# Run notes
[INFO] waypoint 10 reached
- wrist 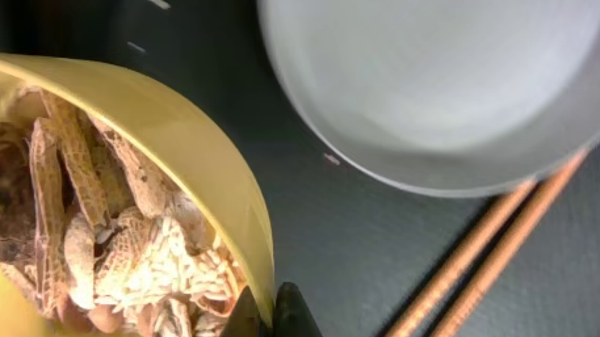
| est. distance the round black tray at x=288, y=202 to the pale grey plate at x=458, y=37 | 12.1 cm |
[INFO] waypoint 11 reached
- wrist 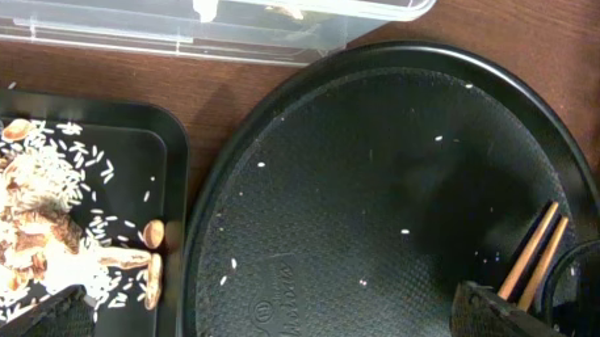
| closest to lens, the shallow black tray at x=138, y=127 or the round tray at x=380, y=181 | the shallow black tray |
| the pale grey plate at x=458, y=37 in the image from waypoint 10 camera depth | 21.7 cm |
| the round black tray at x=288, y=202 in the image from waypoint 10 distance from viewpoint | 23.1 cm |
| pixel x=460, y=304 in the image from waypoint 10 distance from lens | 25.2 cm |
